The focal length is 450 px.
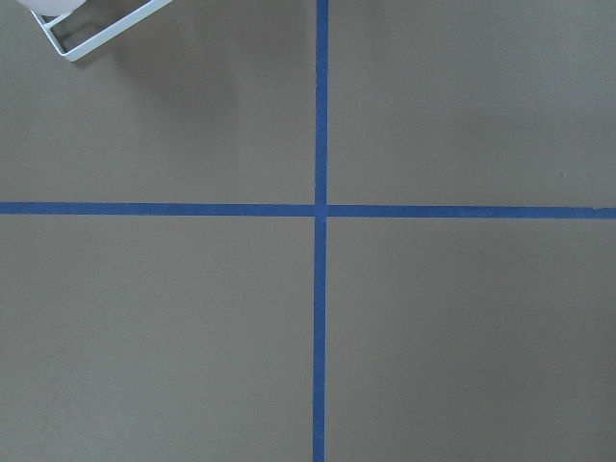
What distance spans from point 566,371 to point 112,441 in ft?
1.282

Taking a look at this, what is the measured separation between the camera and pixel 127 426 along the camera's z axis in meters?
0.374

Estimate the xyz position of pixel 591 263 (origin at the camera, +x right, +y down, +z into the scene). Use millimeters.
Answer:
(241, 25, 381)

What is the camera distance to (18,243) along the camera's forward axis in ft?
1.199

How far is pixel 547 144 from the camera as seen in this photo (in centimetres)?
37.6

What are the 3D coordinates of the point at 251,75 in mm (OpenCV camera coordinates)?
(-46, -129, 366)

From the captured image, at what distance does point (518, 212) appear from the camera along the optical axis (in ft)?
1.238

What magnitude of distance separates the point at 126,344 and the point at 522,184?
357mm

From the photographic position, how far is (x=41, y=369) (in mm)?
370

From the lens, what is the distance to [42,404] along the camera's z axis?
37.1cm

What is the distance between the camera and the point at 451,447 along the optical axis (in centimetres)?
38.3

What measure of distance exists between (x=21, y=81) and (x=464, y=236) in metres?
0.385

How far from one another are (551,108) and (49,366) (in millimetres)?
470

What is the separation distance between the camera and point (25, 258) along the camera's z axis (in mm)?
366

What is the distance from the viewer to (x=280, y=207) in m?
0.371

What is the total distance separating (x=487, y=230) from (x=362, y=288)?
0.116 metres

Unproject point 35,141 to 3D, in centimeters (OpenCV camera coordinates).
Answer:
(-22.2, -7.5, 36.3)

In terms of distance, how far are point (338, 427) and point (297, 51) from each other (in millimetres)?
316
